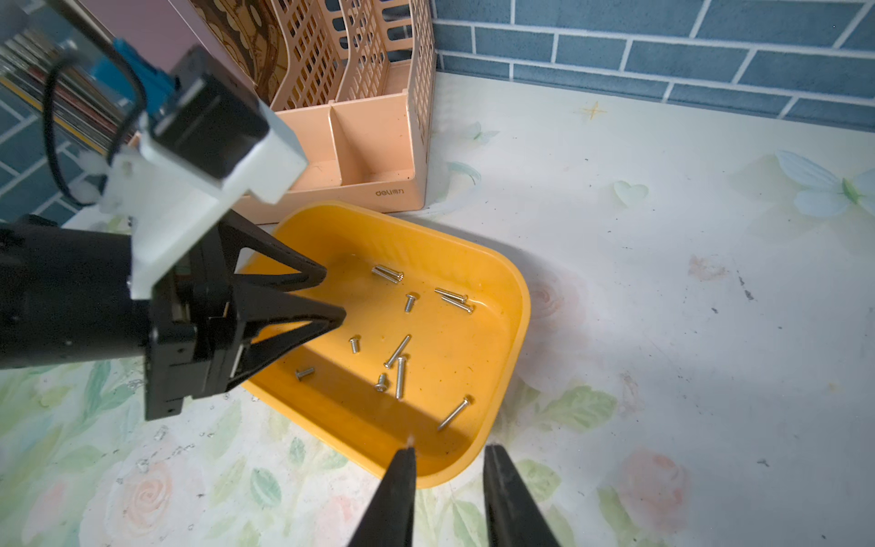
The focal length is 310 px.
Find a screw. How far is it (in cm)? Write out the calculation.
Position in the image: (466, 401)
Edges: (440, 430), (469, 398)
Size in the image = √((469 - 440)² + (430 - 398)²) = 43 px
Physical size ≈ 3.3 cm
Depth = focal length · physical size / size in the image = 310 · 3.3 / 43 = 23.8 cm
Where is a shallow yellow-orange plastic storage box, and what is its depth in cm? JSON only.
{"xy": [463, 350], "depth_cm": 27.9}
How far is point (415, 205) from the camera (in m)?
0.362
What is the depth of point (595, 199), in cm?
34.5
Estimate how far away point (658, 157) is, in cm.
36.1
